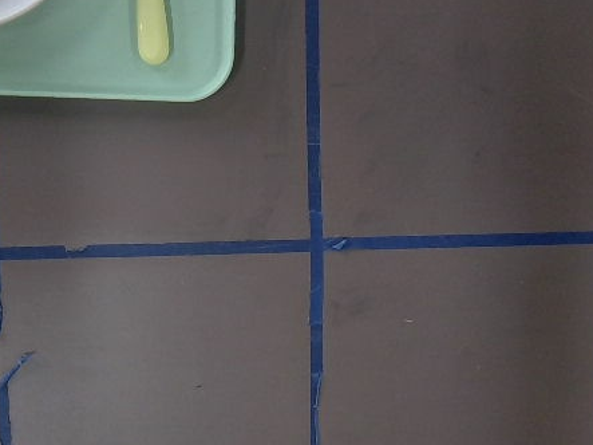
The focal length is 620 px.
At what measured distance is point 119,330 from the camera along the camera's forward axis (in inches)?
18.48

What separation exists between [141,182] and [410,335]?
238mm

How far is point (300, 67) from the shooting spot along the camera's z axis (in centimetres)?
46.1

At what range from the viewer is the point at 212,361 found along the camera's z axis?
0.478 m

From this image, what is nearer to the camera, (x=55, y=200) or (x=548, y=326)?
(x=55, y=200)

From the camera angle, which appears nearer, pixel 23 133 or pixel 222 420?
pixel 23 133

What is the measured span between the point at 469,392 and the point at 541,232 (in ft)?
0.451

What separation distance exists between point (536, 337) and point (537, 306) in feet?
0.082

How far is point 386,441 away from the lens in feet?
1.627

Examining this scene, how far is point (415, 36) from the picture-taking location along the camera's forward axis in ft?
1.527

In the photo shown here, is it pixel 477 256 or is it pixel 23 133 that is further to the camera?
pixel 477 256

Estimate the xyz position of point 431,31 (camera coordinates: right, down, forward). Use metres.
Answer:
(0.099, -0.140, 0.466)

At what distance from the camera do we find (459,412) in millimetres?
498

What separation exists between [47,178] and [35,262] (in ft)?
0.208

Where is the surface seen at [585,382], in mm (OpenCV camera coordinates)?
(232, 129, 504)

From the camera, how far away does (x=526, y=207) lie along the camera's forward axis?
19.12 inches

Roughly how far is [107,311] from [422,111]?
0.281 meters

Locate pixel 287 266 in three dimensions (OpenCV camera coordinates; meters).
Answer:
(-0.007, 0.033, 0.475)

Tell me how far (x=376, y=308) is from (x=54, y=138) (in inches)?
10.81

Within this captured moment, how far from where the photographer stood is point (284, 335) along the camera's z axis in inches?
18.91

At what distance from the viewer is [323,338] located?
483mm
